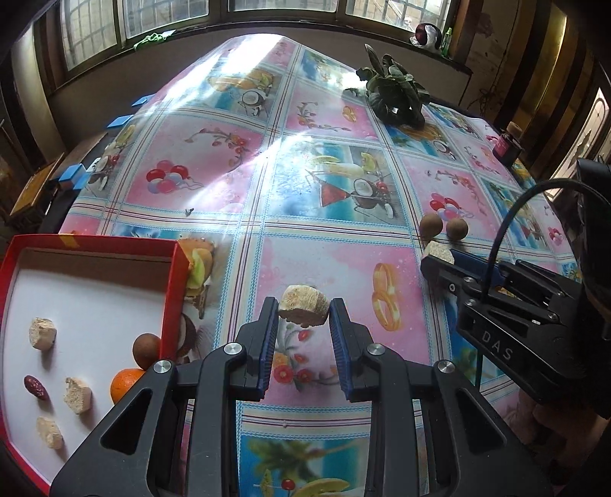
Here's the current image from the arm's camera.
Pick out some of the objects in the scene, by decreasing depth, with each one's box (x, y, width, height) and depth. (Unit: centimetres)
brown round nut: [446, 218, 23, 24]; 18.8 cm
brown round nut: [419, 213, 24, 27]; 18.6 cm
brown round nut: [133, 333, 27, 37]; 10.4 cm

